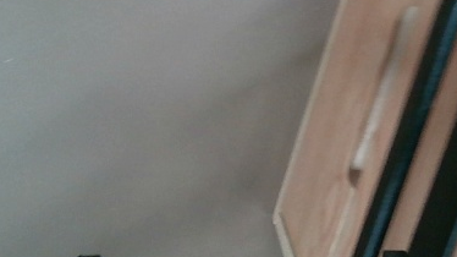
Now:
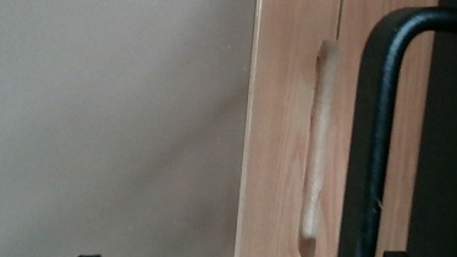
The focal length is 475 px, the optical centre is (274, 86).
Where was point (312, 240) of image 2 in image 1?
[358, 170]
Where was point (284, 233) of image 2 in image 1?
[335, 163]
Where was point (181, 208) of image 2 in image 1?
[246, 137]
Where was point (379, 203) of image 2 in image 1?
[431, 105]
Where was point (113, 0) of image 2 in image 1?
out of view
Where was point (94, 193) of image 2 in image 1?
[180, 107]
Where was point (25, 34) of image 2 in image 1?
out of view
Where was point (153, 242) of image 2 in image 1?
[217, 160]
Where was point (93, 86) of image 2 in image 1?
[199, 17]
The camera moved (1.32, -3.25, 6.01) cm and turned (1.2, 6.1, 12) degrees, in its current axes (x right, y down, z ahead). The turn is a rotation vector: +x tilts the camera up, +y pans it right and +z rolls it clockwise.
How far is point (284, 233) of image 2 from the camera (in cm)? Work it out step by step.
Match in image 1: (335, 163)
Lens distortion: small
Corrected for the turn = (335, 163) rotated by (-1.2, -6.1, -12) degrees = (300, 163)
Disparity in y = 163 − 233 = -70 px
Pixels from centre = 163 − 86 = 77 px
Depth = (focal length × move down − pixels from centre × move ahead) ÷ disparity = (475 × (-3.25) − 77 × 6.01) ÷ (-70) = (-1543.75 − 462.77) ÷ (-70) = -2006.52 ÷ (-70) = 28.7 cm
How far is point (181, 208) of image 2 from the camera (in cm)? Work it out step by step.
Match in image 1: (246, 137)
Lens distortion: small
Corrected for the turn = (246, 137) rotated by (-1.2, -6.1, -12) degrees = (207, 158)
Disparity in y = 158 − 208 = -50 px
Pixels from centre = 158 − 86 = 72 px
Depth = (focal length × move down − pixels from centre × move ahead) ÷ disparity = (475 × (-3.25) − 72 × 6.01) ÷ (-50) = (-1543.75 − 432.72) ÷ (-50) = -1976.47 ÷ (-50) = 39.5 cm
